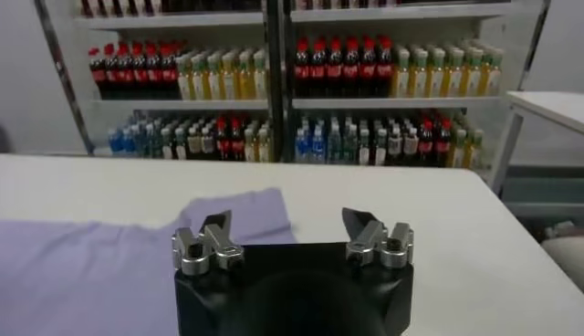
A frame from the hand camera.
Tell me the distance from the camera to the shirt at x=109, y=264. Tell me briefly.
Somewhere near 0.38 m.
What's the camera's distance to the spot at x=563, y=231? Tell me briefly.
Around 1.22 m.
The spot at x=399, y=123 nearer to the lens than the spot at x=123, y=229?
No.
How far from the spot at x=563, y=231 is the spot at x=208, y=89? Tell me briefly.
My estimate is 1.63 m.
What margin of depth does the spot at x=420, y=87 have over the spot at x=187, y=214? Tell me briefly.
0.82 m.
